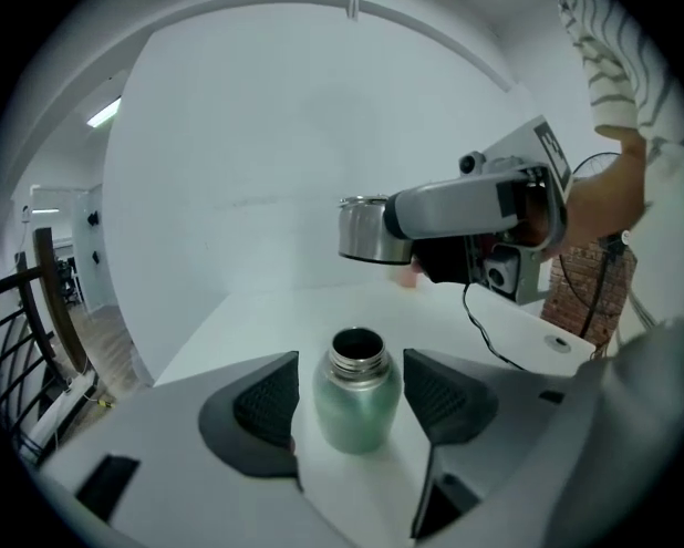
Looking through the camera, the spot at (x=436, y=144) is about 0.517 m away.
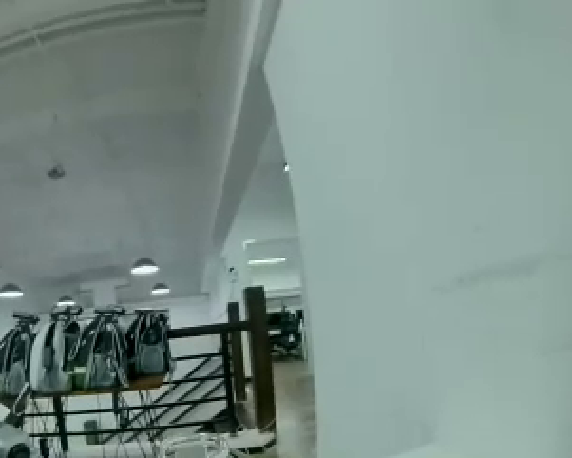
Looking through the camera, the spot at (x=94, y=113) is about 2.888 m away.
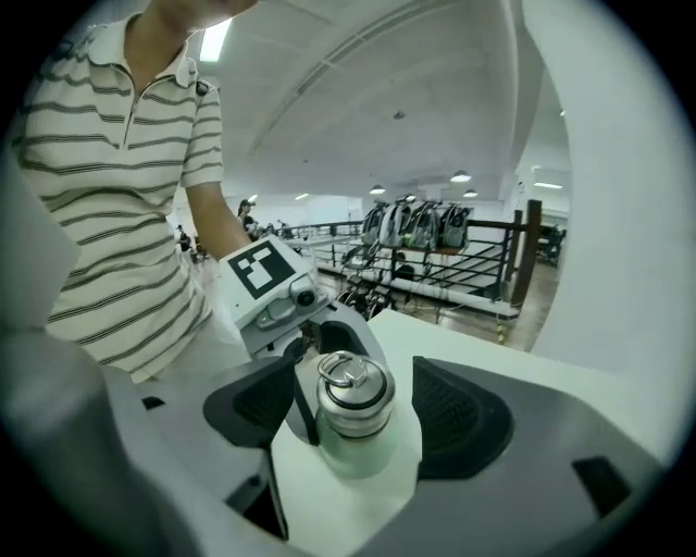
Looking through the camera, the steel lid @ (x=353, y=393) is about 0.091 m away.
